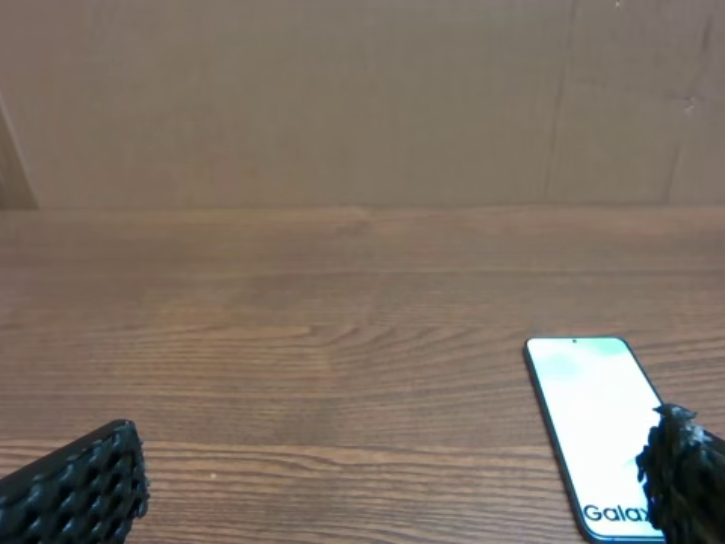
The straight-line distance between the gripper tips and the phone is 0.27 metres.
